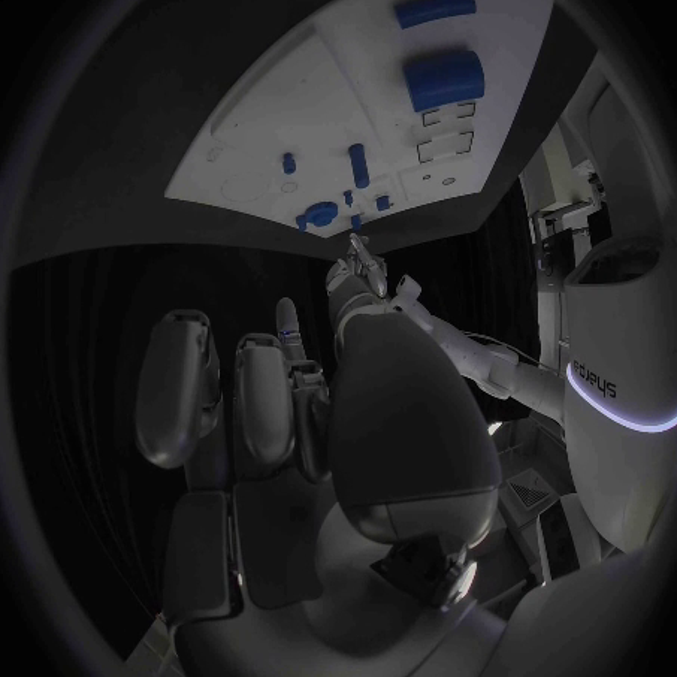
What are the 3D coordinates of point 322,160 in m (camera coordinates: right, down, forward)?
(-0.018, -0.159, 0.190)

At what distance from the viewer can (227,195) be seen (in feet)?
0.715

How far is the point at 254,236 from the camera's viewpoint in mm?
384

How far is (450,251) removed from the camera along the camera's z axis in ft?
3.862

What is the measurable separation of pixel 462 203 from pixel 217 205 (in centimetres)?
50.3

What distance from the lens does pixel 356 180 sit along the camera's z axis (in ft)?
0.602

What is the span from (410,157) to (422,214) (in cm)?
25.4

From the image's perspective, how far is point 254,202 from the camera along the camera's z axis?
0.259 meters

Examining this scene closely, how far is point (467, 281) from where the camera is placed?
119.8cm

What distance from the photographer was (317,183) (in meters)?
0.256

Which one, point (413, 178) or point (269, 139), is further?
point (413, 178)

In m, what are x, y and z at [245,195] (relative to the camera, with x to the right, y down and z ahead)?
(-0.127, -0.159, 0.232)

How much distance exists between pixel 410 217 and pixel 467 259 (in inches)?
40.60

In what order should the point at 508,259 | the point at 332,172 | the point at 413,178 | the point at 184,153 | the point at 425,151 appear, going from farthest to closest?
the point at 508,259, the point at 413,178, the point at 332,172, the point at 425,151, the point at 184,153

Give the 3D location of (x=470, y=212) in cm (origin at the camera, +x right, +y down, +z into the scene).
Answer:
(36.1, -27.6, 44.1)

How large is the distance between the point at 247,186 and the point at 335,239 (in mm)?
354

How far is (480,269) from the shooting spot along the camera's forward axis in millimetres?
1158

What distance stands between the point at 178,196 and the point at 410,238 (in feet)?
2.216

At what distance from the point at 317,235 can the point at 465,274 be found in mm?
1183

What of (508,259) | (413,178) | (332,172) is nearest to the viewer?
(332,172)

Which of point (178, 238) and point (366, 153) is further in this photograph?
point (178, 238)

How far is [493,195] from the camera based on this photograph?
1.074ft

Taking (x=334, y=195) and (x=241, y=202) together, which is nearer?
(x=241, y=202)
